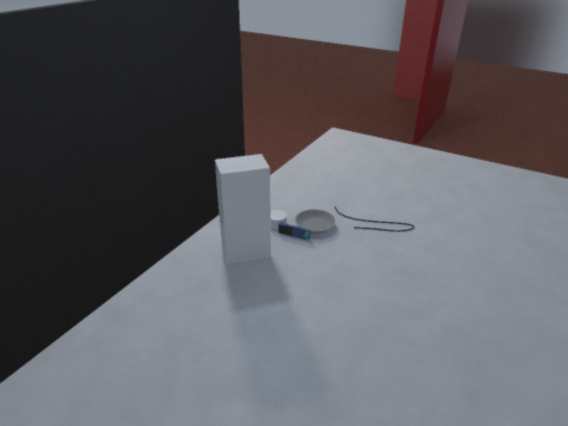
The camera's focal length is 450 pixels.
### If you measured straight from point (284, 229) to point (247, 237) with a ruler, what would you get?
113 mm

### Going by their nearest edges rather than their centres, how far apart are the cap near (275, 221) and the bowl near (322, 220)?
16 mm

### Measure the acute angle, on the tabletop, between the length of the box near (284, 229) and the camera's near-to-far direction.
67 degrees

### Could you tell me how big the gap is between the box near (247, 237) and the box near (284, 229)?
38 mm

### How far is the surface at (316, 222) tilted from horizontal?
2 degrees

